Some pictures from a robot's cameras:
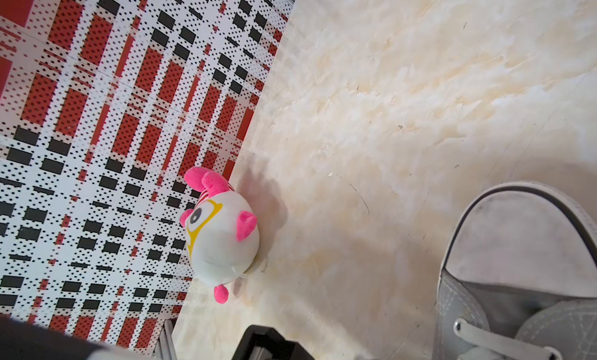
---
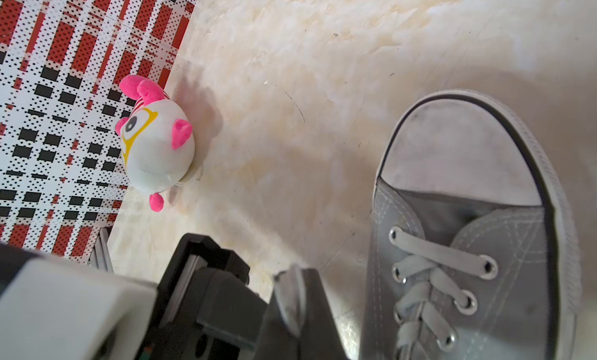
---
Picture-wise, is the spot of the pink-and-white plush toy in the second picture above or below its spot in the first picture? above
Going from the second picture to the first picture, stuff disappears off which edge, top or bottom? bottom
